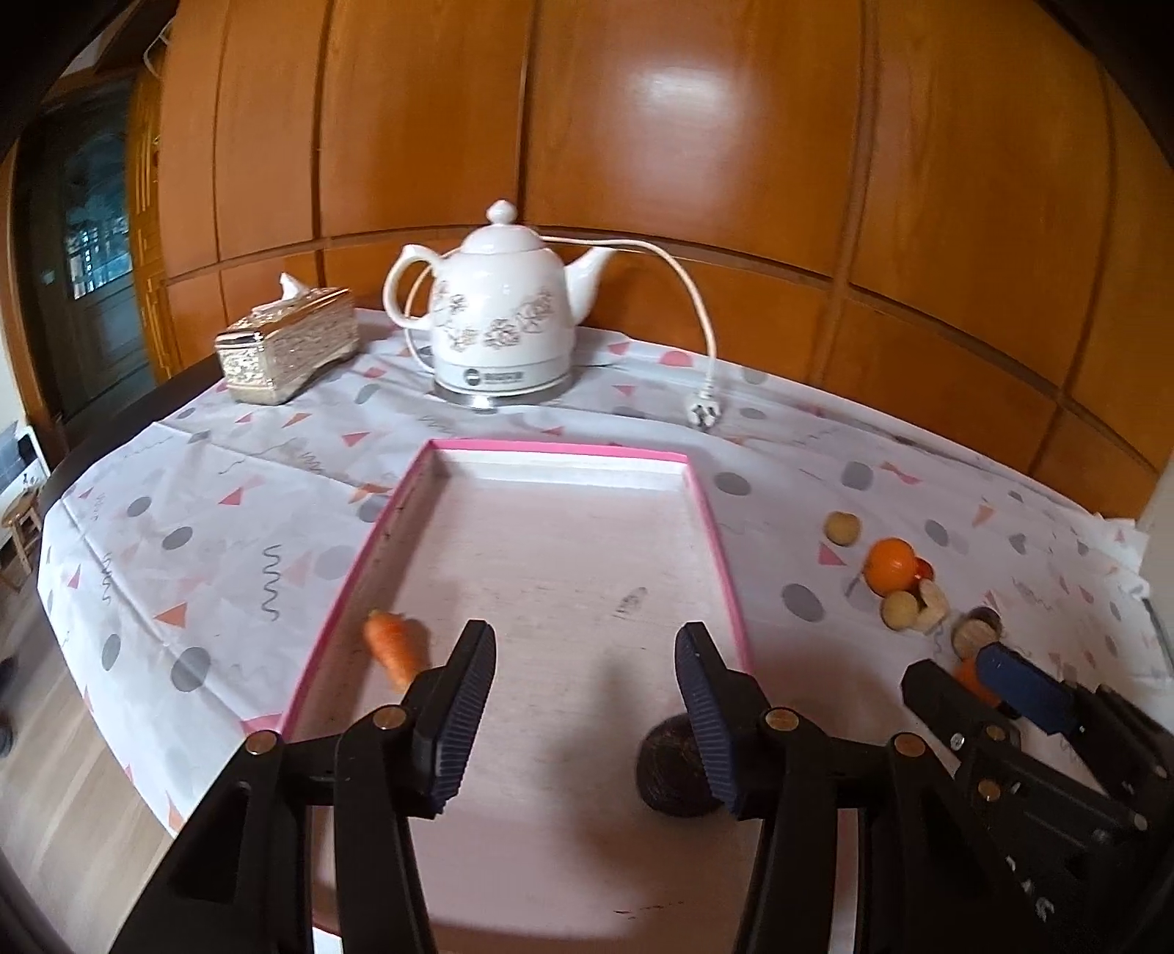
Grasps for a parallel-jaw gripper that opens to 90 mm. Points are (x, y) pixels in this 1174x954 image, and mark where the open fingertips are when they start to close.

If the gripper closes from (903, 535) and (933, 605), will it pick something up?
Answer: No

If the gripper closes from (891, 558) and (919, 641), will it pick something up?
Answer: Yes

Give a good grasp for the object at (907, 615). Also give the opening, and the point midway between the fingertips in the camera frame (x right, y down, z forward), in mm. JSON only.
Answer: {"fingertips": [[854, 561], [949, 621]], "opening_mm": 90, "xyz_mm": [222, 56, 251]}

